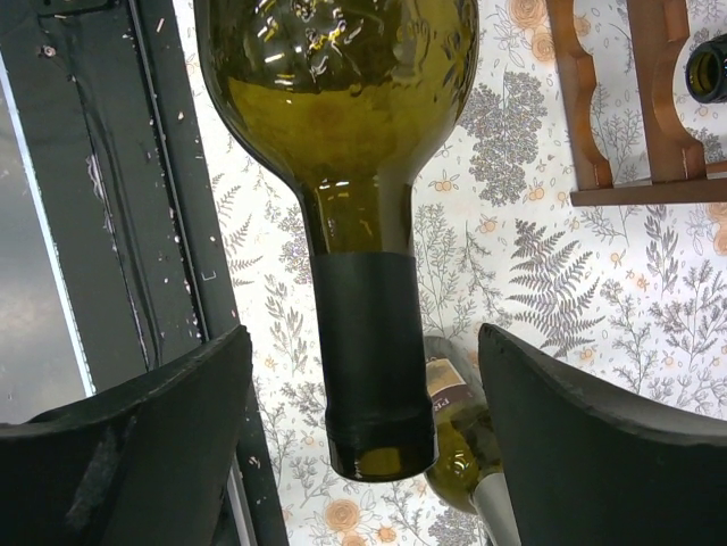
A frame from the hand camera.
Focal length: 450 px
* **the wine bottle near column 708, row 59 camera range (centimetres):** 20
* **end effector approach offset of the scalloped rail near column 660, row 22 (centimetres):** 24
* **L/R offset from the jaws to the wine bottle near column 708, row 59 (centimetres; use signs: + is right):** 16
